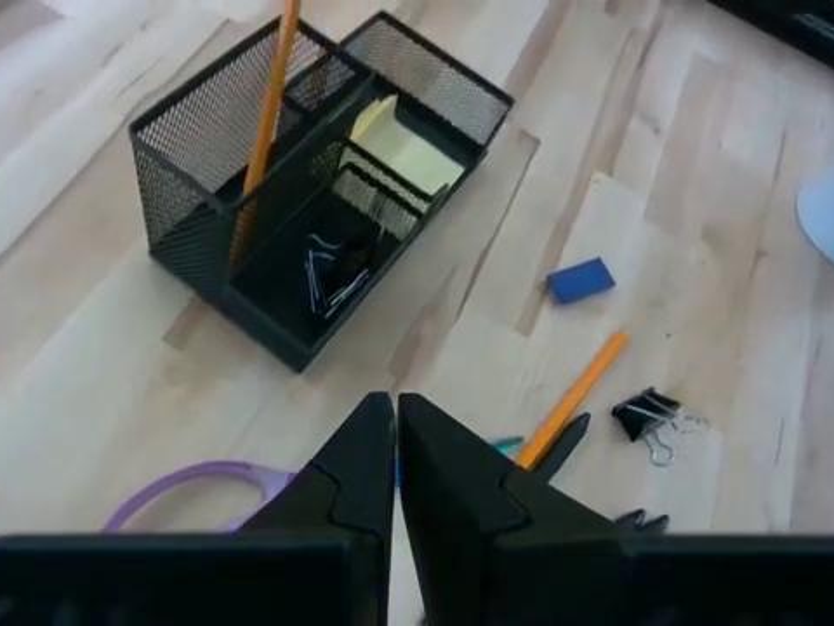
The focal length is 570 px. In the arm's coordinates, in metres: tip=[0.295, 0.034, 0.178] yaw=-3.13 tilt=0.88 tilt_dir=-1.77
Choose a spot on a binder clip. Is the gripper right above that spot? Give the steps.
Binder clip: pixel (650, 411)
Going straight down, the gripper lands at: (277, 539)
Offset right in the image ~ 0.208 m
Offset up in the image ~ 0.072 m
Image right, in the arm's axes = (cos(yaw), sin(yaw)) = (cos(-3.13), sin(-3.13)) = (-1.000, -0.012)
Image up, in the arm's axes = (-sin(yaw), cos(yaw)) = (0.012, -1.000)
Move = offset right * image right + offset up * image up = 0.208 * (-1.000, -0.012) + 0.072 * (0.012, -1.000) = (-0.207, -0.074) m
Target = tip + move = (0.295, 0.034) + (-0.207, -0.074) = (0.088, -0.040) m
Length of the move = sqrt((-0.207)**2 + (-0.074)**2) = 0.220 m
Lined up (within 0.02 m)? 0.220 >= 0.02, so no
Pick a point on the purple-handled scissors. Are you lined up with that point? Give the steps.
Purple-handled scissors: pixel (268, 479)
Going straight down, the gripper lands at: (277, 539)
Offset right in the image ~ -0.006 m
Offset up in the image ~ 0.026 m
Image right, in the arm's axes = (cos(yaw), sin(yaw)) = (cos(-3.13), sin(-3.13)) = (-1.000, -0.012)
Image up, in the arm's axes = (-sin(yaw), cos(yaw)) = (0.012, -1.000)
Move = offset right * image right + offset up * image up = -0.006 * (-1.000, -0.012) + 0.026 * (0.012, -1.000) = (0.006, -0.026) m
Target = tip + move = (0.295, 0.034) + (0.006, -0.026) = (0.301, 0.008) m
Length of the move = sqrt(0.006**2 + (-0.026)**2) = 0.027 m
Lined up (within 0.02 m)? 0.027 >= 0.02, so no
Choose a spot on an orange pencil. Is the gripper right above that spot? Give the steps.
Orange pencil: pixel (577, 392)
Going straight down, the gripper lands at: (277, 539)
Offset right in the image ~ 0.165 m
Offset up in the image ~ 0.081 m
Image right, in the arm's axes = (cos(yaw), sin(yaw)) = (cos(-3.13), sin(-3.13)) = (-1.000, -0.012)
Image up, in the arm's axes = (-sin(yaw), cos(yaw)) = (0.012, -1.000)
Move = offset right * image right + offset up * image up = 0.165 * (-1.000, -0.012) + 0.081 * (0.012, -1.000) = (-0.164, -0.083) m
Target = tip + move = (0.295, 0.034) + (-0.164, -0.083) = (0.131, -0.049) m
Length of the move = sqrt((-0.164)**2 + (-0.083)**2) = 0.184 m
Lined up (within 0.02 m)? 0.184 >= 0.02, so no
